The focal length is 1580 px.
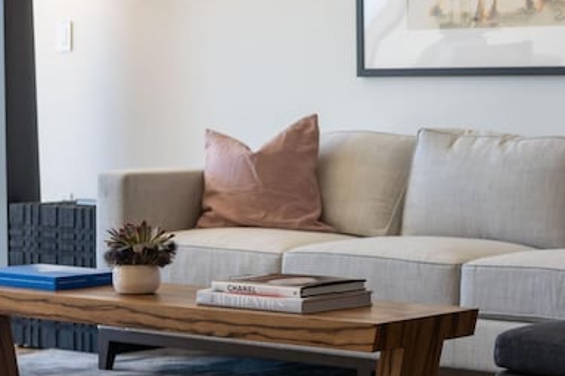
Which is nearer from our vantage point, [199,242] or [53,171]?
[199,242]

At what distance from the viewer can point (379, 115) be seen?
5559 mm

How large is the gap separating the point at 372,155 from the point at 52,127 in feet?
5.86

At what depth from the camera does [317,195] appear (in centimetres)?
529

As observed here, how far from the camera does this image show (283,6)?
5.78 m

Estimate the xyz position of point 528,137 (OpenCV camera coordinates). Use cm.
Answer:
(77, -16, 495)

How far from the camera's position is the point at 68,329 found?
556 centimetres

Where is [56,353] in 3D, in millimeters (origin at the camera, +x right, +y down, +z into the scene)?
(-793, 581, 5534)

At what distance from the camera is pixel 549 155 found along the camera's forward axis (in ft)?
15.8

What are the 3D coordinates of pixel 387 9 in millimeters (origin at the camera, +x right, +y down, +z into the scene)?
(363, -619, 5493)

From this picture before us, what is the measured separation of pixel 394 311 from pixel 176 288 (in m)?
0.73

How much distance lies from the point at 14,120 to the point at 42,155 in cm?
67

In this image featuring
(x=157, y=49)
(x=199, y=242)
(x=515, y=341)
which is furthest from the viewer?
(x=157, y=49)

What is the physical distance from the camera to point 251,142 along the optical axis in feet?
19.3

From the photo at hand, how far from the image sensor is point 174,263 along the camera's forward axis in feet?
16.3

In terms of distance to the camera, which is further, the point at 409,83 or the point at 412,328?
the point at 409,83

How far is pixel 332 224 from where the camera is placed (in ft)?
17.3

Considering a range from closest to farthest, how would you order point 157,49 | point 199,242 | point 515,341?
point 515,341 < point 199,242 < point 157,49

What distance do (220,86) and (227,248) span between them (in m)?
1.23

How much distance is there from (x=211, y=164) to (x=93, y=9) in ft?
4.18

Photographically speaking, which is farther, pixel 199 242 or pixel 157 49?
pixel 157 49

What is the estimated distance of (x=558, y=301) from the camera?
4154 mm

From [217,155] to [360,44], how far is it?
2.17 feet
